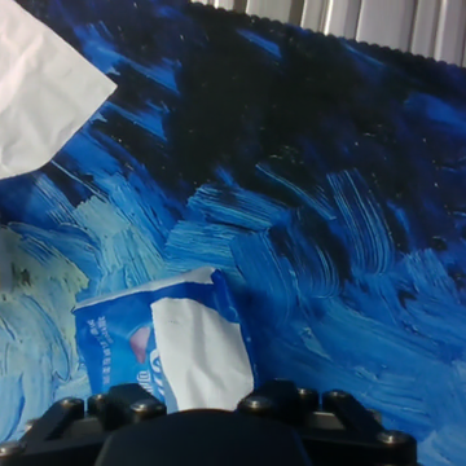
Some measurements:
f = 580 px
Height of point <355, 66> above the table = 0 mm
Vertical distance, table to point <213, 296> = 28 mm
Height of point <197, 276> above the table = 30 mm
